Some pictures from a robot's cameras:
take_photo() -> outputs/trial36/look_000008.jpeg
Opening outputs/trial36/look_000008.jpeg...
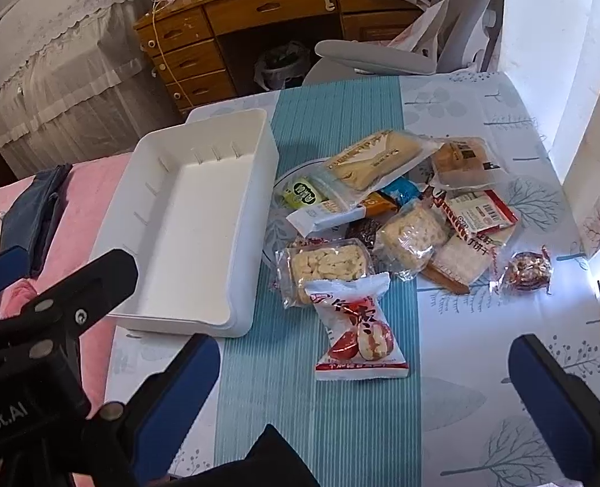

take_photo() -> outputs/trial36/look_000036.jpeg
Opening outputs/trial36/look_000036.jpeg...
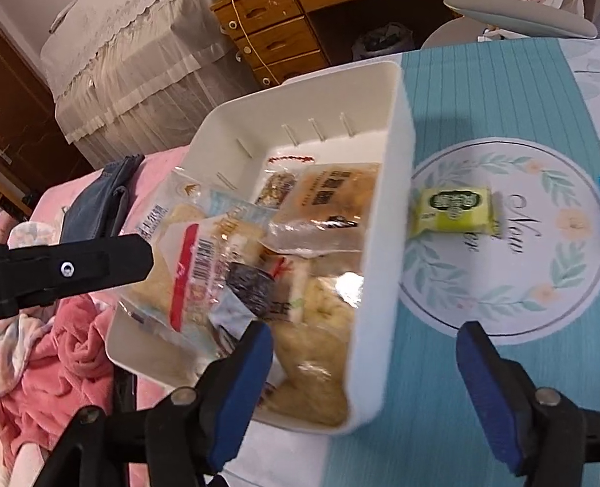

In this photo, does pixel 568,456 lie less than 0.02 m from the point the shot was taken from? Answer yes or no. no
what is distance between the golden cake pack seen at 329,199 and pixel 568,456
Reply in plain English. About 0.249 m, straight-line.
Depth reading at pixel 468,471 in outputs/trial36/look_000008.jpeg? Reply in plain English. Estimated at 0.267 m.
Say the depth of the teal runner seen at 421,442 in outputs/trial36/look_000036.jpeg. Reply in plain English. It's roughly 0.205 m from the lens.
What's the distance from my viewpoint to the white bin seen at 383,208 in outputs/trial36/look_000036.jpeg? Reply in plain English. Around 0.223 m.
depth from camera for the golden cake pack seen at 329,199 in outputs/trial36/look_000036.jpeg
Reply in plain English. Looks like 0.280 m.
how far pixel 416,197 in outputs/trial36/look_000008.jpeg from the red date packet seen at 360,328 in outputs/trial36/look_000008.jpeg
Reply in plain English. 0.197 m
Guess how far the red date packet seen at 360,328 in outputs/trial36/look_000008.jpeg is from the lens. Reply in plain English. 0.319 m from the camera.
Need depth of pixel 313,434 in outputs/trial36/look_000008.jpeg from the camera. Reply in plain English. The camera is 0.334 m from pixel 313,434 in outputs/trial36/look_000008.jpeg.
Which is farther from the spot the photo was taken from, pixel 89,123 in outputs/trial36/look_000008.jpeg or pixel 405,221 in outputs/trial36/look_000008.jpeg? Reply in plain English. Pixel 89,123 in outputs/trial36/look_000008.jpeg.
